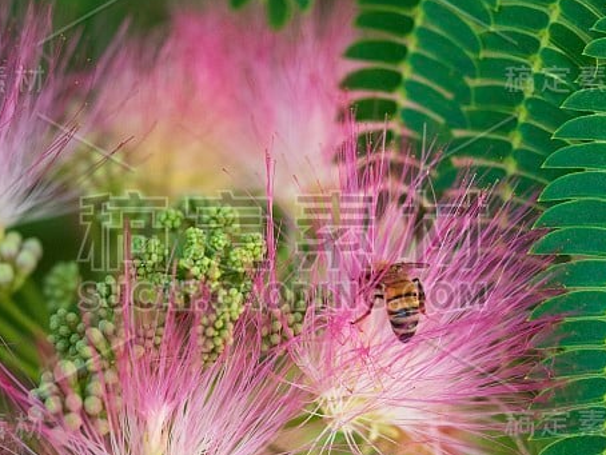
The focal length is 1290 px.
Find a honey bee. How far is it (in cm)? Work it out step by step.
Pixel: (395, 296)
Edge pixels: (381, 264), (413, 336)
Span in pixels = √((413 − 381)² + (336 − 264)²) = 79 px
Actual span ≈ 1.3 cm
Distance = focal length × actual span ÷ span in pixels = 1290 × 1.3 ÷ 79 = 21.2 cm
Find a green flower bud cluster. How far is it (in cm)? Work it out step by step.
Pixel: (203, 268)
Edge pixels: (179, 210), (230, 339)
Span in pixels = √((230 − 179)² + (339 − 210)²) = 139 px
Actual span ≈ 2.2 cm
Distance = focal length × actual span ÷ span in pixels = 1290 × 2.2 ÷ 139 = 20.4 cm
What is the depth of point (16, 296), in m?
0.225
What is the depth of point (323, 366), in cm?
21.3
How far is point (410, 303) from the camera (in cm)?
21.0
